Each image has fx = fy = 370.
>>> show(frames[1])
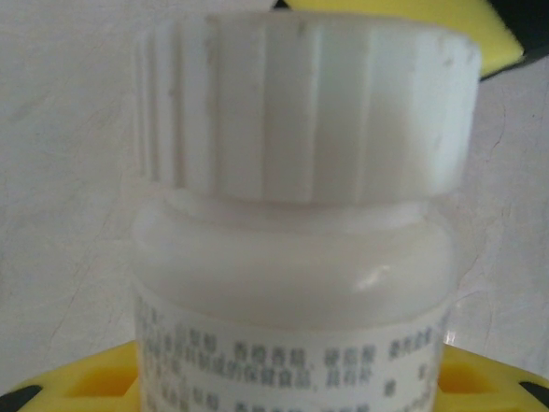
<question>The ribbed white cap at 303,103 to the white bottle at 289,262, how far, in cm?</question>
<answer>That's roughly 2.0 centimetres.</answer>
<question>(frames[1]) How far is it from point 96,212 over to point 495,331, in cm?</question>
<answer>About 32.5 centimetres, straight-line.</answer>
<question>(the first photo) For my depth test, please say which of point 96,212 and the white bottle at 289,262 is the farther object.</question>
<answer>Point 96,212 is further.</answer>
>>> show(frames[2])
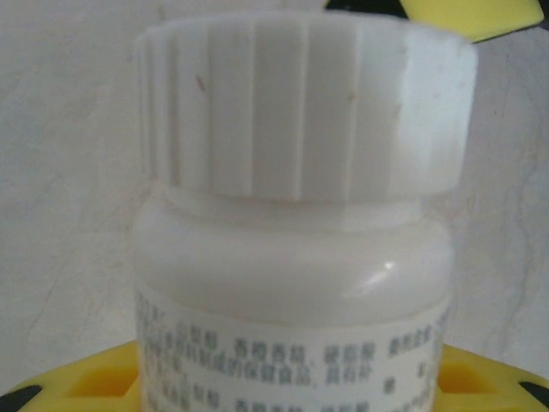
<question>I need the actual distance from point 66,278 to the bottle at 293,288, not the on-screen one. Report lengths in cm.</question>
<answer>approx 26.7 centimetres</answer>
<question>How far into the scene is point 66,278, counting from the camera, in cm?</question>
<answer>Close to 26.2 centimetres.</answer>
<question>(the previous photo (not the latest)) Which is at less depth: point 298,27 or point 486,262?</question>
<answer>Point 298,27 is closest.</answer>
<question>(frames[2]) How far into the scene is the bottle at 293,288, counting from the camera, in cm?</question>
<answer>The bottle at 293,288 sits about 4.7 centimetres away.</answer>
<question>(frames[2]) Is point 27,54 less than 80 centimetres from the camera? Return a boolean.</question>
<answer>True</answer>
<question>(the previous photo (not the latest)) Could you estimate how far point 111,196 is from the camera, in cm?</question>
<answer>Depth: 29.5 centimetres.</answer>
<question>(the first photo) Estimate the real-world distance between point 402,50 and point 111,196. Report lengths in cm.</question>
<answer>About 29.1 centimetres, straight-line.</answer>
